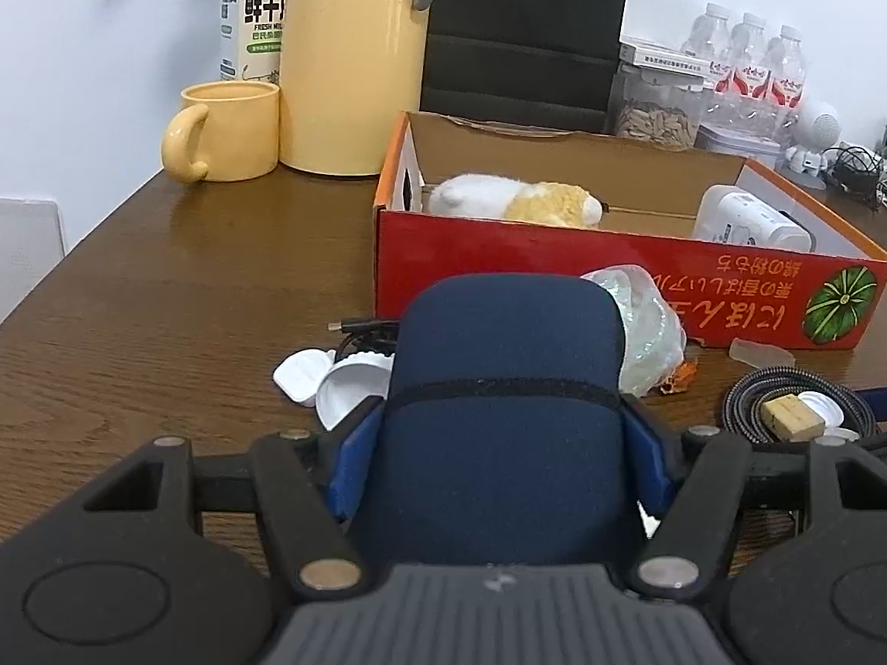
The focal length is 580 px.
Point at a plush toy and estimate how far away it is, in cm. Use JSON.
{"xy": [472, 196], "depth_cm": 38.1}
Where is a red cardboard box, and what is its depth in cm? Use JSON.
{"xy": [773, 296], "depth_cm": 31.8}
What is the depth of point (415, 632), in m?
0.049
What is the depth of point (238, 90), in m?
0.514
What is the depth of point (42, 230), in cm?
74.3
